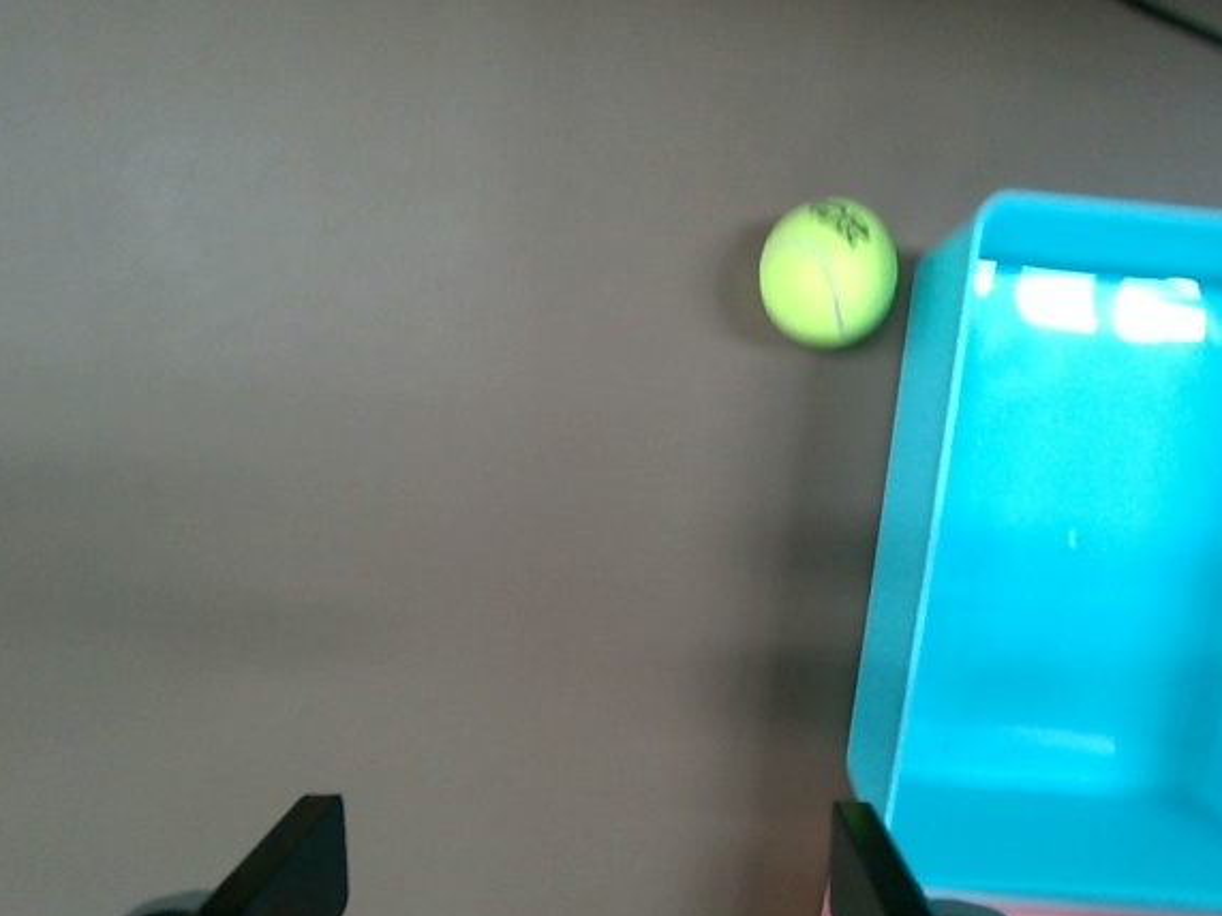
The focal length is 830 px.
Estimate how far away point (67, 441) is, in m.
0.45
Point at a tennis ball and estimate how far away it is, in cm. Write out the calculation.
Pixel: (829, 275)
Opposite edges: (829, 200), (829, 347)
Apparent span = 347 - 200 = 147 px
Actual span ≈ 6.9 cm
Depth = focal length · actual span / apparent span = 830 · 6.9 / 147 = 39.0 cm
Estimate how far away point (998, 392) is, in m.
0.46
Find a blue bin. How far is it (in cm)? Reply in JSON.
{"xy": [1116, 602], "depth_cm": 48.2}
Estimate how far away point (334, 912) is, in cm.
14.7
